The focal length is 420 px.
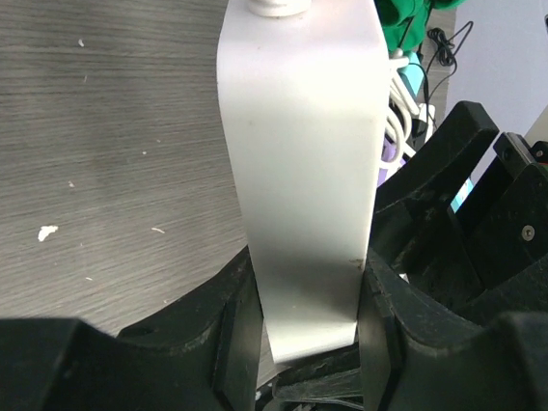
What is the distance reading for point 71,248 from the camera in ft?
0.787

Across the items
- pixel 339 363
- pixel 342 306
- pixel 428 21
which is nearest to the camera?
pixel 342 306

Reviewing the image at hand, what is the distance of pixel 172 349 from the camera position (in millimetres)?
57

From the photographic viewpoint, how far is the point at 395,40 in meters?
0.362

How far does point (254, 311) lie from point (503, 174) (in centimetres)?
11.9

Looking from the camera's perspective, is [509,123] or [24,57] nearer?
[24,57]

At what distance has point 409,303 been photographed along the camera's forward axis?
0.091 m

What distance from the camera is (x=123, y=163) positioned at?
0.251 m

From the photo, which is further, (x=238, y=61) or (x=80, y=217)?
(x=80, y=217)

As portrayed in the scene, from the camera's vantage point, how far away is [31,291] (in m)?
0.229

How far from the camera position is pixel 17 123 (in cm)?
20.9

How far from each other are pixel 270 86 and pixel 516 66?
0.580 metres

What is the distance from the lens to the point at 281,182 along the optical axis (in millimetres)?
86

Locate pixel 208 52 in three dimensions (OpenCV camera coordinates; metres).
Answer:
(-0.041, -0.099, 0.275)

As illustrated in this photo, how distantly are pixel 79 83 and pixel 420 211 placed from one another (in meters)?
0.183

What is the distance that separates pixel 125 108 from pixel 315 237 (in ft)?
0.600

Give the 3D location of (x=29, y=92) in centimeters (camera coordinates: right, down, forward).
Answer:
(-11.6, -5.4, 21.0)

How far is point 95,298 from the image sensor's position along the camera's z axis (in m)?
0.255

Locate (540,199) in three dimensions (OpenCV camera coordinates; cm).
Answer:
(9.4, -0.2, 13.8)

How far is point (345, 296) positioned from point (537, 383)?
0.092 metres

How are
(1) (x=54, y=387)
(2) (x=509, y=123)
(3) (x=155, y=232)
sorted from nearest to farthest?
(1) (x=54, y=387) → (3) (x=155, y=232) → (2) (x=509, y=123)

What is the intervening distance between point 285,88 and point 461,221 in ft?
0.458

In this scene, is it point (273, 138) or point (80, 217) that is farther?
point (80, 217)
